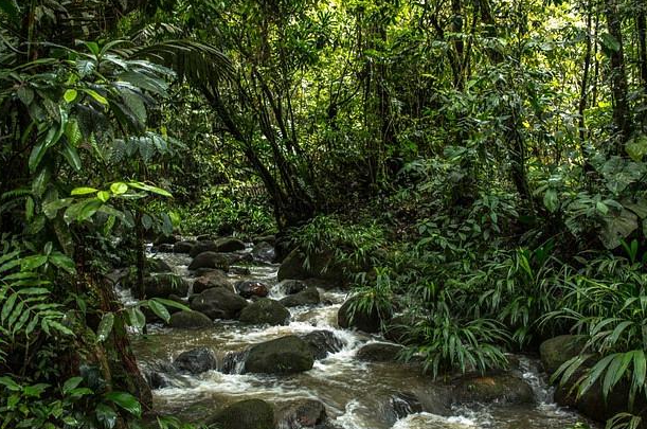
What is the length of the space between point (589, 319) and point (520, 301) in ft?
3.99

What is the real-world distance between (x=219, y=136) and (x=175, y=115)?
2.36 m

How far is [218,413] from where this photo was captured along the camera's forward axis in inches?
159

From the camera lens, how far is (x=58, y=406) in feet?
7.53

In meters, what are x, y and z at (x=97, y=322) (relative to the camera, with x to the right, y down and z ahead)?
(-1.34, 0.64, 3.10)

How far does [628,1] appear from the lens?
5360 mm

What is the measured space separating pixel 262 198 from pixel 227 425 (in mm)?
8693

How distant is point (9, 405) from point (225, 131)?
25.3 ft

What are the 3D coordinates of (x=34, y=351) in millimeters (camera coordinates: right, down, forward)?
(-1349, 637, 2435)

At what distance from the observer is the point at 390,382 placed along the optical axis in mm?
5025

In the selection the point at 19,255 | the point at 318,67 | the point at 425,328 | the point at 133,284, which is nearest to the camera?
the point at 19,255

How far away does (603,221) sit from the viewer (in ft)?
16.3

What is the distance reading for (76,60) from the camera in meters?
2.04

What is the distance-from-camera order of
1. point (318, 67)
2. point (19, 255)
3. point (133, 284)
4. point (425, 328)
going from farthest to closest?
1. point (318, 67)
2. point (133, 284)
3. point (425, 328)
4. point (19, 255)

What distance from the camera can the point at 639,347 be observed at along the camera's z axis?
3.47 m

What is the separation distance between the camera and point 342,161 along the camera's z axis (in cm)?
1022

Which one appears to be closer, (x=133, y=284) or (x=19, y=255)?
(x=19, y=255)

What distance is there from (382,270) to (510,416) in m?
2.68

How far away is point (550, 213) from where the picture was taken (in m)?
5.89

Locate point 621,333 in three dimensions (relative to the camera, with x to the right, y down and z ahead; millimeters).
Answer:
(2045, 815, 3574)

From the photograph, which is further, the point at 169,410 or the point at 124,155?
the point at 169,410

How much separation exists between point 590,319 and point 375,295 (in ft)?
8.81

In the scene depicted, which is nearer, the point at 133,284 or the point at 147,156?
the point at 147,156
